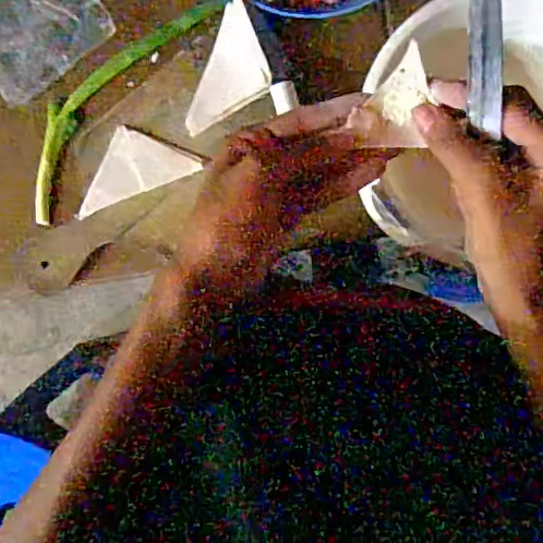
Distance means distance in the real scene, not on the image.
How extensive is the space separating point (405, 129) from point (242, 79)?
0.29 m

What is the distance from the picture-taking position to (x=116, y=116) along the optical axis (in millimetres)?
620

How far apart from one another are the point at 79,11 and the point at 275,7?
0.20m

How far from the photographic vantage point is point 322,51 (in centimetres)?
59.5

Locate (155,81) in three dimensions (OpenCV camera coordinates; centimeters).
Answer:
(-12.0, -19.6, 61.9)

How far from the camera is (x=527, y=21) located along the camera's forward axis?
0.56 m

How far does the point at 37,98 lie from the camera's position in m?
0.61

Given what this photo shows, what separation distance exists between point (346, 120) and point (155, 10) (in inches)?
14.45

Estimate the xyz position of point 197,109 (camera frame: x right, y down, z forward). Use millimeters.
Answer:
(-75, -163, 609)

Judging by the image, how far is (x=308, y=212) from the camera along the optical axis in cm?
34.9

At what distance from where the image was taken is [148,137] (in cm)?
61.3

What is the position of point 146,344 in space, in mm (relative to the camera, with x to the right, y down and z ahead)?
(-67, 38, 330)

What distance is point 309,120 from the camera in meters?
0.35

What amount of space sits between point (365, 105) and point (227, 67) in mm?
287

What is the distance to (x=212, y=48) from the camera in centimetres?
61.1

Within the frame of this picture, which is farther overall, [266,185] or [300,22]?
[300,22]

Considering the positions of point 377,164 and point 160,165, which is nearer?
point 377,164

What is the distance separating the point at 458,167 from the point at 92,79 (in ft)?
1.41

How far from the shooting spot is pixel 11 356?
4.571ft
